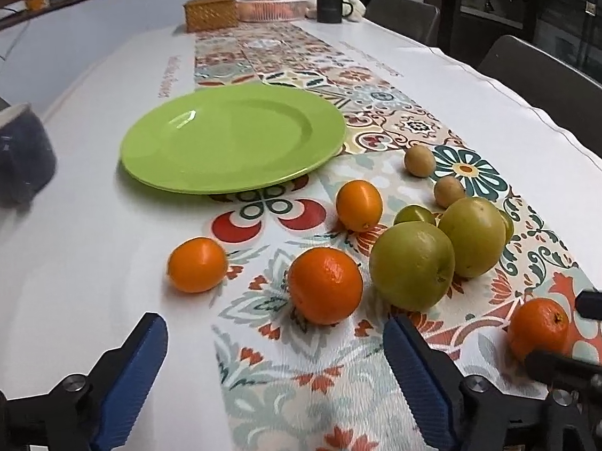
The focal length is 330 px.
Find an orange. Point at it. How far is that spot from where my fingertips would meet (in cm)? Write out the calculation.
Where the fingertips would meet: pixel (274, 316), depth ≈ 13.1 cm
Orange: pixel (324, 281), depth ≈ 15.4 cm
Ahead = object depth - fingertip depth = 15.4 - 13.1 = 2.3 cm
Right of the fingertips ≈ 2.4 cm
Down from the fingertips ≈ -1.1 cm
Distance = √(ahead² + right² + down²) = √(2.3² + 2.4² + (-1.1)²) = 3.5 cm
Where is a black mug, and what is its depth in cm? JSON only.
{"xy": [330, 4], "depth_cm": 83.2}
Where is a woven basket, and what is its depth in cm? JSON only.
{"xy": [205, 14], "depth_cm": 80.7}
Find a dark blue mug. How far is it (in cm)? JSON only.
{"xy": [16, 158], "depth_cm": 23.8}
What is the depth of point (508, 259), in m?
0.197
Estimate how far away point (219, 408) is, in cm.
14.2
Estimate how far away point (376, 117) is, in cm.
35.4
